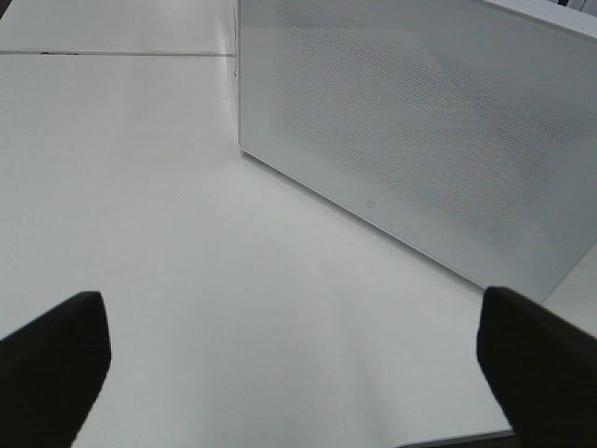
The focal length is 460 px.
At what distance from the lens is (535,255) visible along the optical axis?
0.363m

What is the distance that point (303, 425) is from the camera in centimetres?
35.2

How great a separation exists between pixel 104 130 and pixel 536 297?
0.500 metres

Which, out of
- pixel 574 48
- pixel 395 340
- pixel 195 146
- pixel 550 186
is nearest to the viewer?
pixel 574 48

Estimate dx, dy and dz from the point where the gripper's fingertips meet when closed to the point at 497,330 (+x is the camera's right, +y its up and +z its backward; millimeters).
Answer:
(49, 1, 8)

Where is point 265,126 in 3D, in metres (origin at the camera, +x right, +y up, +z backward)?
(-0.033, 0.081, -0.481)

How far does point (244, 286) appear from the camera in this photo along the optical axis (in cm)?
43.2

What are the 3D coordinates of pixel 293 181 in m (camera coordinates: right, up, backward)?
(-0.004, 0.026, -0.531)

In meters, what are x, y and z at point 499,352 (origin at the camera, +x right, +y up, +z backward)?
(0.049, -0.036, -0.112)

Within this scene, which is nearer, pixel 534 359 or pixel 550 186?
pixel 534 359

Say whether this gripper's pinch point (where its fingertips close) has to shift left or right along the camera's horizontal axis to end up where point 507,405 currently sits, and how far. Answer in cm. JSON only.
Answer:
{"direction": "right", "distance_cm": 5.0}

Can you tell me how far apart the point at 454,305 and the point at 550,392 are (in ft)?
1.183

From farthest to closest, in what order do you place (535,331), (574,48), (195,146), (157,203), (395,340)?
(195,146) > (157,203) > (395,340) > (574,48) > (535,331)

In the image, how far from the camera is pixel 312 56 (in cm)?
38.7

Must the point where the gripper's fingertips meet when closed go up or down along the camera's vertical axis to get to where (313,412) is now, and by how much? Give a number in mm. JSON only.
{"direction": "down", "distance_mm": 130}

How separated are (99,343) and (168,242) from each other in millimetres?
354

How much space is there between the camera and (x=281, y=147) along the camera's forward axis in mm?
483

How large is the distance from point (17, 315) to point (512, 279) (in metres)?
0.421

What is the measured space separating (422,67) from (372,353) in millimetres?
236

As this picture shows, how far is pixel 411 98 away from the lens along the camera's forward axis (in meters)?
0.351

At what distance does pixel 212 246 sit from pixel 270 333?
11.0 centimetres

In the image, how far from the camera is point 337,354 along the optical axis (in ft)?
1.289

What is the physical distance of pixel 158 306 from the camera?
16.17 inches

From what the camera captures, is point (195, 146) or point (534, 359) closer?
point (534, 359)

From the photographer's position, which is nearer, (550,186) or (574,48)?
(574,48)

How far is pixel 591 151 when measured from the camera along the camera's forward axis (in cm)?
29.1

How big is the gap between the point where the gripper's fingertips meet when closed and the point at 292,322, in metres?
0.299
